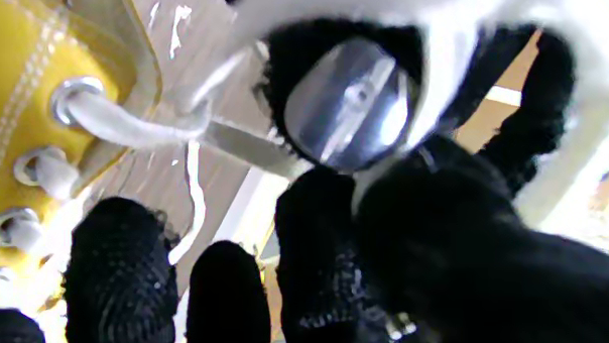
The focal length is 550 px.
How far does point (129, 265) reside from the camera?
9.4 centimetres

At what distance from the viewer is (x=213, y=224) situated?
0.51m

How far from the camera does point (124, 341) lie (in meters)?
0.09

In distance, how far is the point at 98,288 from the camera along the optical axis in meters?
0.09

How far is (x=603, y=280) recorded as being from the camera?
62 mm
